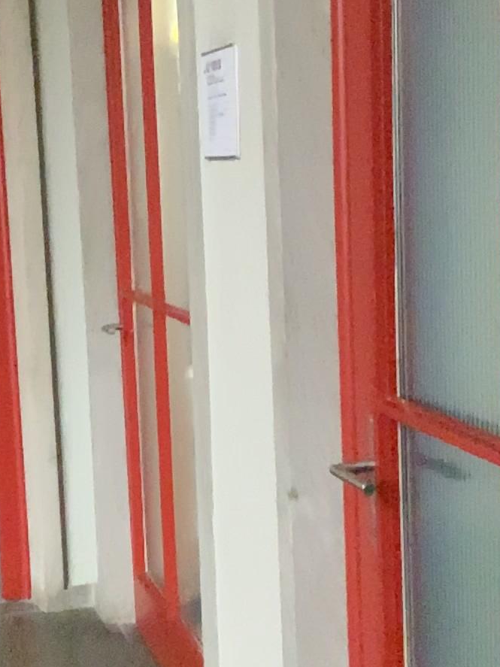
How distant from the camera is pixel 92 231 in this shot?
376 centimetres

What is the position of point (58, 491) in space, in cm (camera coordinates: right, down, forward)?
(-65, 54, 405)

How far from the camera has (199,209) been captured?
2542 mm

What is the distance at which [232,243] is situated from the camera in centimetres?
232

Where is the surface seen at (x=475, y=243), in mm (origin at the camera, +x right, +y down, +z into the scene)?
(380, -153, 2037)

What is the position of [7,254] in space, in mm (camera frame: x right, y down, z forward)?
(-808, -263, 3951)

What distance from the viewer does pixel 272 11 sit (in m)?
2.03

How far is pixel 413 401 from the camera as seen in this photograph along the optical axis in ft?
6.91

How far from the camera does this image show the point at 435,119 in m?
2.05

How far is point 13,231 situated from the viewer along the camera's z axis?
12.9ft

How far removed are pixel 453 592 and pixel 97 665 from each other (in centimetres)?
172

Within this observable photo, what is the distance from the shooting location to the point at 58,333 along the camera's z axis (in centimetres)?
397

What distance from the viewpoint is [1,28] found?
3.85 m

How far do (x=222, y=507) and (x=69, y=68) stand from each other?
73.0 inches
